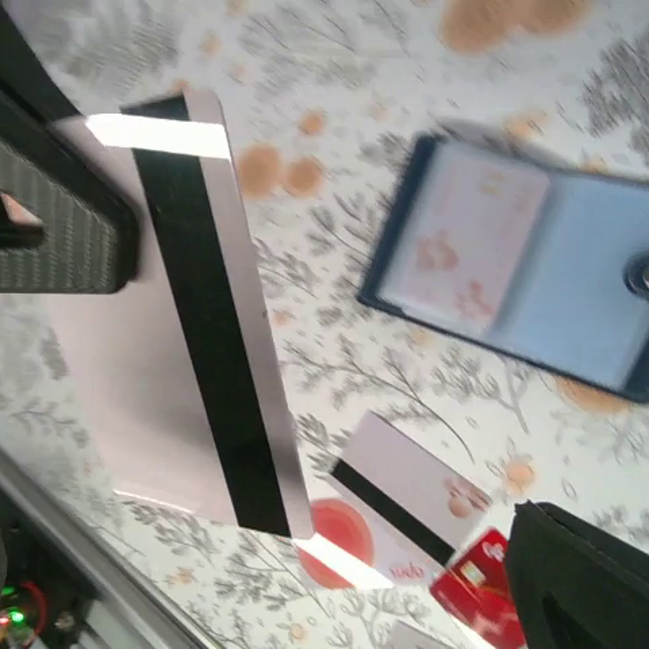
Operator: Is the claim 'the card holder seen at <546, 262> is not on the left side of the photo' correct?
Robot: yes
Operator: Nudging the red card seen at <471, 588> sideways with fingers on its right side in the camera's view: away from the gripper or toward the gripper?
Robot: toward the gripper
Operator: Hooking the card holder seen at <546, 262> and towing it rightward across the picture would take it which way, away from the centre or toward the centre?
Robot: away from the centre
